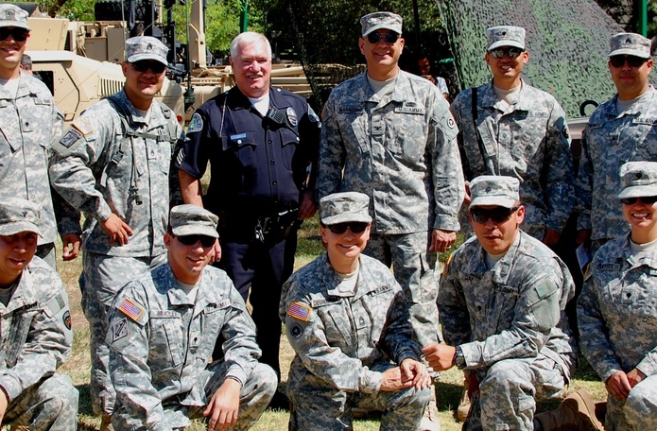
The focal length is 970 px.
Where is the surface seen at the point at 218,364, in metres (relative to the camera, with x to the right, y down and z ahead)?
(-0.43, 0.59, 3.85)

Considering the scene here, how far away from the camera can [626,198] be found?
3765mm

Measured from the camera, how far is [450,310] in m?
4.11

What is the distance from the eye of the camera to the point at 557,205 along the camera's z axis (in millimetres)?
4610

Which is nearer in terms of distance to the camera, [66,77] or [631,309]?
[631,309]

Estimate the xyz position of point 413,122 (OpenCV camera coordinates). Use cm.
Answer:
(39, -42, 443)

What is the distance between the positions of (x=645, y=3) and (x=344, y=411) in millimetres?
15135

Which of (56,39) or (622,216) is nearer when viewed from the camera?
(622,216)

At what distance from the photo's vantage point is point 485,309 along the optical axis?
3.93m

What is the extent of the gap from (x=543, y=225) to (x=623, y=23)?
25.0 m

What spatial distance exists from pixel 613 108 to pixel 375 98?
1.12m

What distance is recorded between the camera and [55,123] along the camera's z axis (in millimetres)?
4553

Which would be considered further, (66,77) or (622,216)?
(66,77)

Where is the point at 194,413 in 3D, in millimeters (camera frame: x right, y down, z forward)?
(-519, 767, 3764)

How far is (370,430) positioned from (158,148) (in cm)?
161

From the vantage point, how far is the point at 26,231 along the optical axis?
342 centimetres

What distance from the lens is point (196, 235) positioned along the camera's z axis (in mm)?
3649

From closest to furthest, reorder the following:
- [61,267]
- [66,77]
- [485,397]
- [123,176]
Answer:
[485,397] → [123,176] → [61,267] → [66,77]

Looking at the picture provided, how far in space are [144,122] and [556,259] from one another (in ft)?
6.25

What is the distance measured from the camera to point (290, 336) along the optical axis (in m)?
3.90

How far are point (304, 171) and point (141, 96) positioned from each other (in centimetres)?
84

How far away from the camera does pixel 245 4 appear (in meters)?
19.4

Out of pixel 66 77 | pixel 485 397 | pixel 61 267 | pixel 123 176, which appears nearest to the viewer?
pixel 485 397
